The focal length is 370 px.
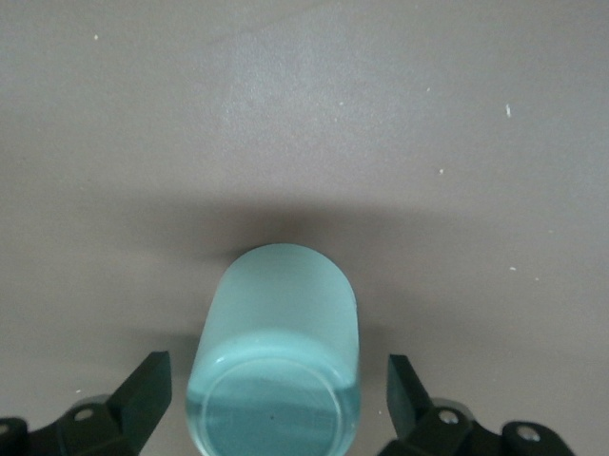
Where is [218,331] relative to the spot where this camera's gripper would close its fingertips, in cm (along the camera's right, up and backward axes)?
(-1.9, 2.5, 3.9)

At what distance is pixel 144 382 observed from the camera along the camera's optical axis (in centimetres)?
12.5

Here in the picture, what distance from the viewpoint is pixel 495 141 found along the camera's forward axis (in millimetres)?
179

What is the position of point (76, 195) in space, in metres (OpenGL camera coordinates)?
(-0.115, 0.017, -0.183)

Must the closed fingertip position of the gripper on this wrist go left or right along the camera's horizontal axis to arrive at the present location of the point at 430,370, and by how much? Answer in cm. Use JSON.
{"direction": "right", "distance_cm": 7.9}

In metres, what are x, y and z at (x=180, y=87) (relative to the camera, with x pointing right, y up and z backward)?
(-0.060, 0.067, -0.174)

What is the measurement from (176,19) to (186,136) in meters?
0.053

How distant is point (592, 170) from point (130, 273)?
9.44 inches

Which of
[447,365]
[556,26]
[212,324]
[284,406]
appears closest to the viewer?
[284,406]

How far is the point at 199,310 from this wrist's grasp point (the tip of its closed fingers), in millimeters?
58

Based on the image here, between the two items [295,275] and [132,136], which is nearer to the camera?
[295,275]

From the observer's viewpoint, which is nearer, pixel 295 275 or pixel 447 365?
pixel 295 275

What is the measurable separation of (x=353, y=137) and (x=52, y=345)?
0.194 metres

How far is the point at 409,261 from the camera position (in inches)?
7.48

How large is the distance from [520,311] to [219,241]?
0.536 ft

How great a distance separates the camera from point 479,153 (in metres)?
0.180

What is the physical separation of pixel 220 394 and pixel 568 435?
8.38 inches

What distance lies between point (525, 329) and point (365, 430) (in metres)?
0.105

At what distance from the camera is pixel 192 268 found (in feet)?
0.624

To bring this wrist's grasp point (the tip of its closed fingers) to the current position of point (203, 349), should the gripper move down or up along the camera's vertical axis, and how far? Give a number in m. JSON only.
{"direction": "up", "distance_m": 0.019}

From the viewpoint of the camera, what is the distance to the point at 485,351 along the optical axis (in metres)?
0.199

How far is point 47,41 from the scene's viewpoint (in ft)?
0.557

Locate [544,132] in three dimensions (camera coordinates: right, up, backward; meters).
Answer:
(0.117, 0.048, -0.179)

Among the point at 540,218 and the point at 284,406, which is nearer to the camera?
the point at 284,406

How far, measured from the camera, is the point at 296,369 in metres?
0.108

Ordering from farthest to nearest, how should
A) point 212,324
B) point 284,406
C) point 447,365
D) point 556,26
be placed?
point 447,365 > point 556,26 > point 212,324 > point 284,406

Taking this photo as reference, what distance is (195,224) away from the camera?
0.186 meters
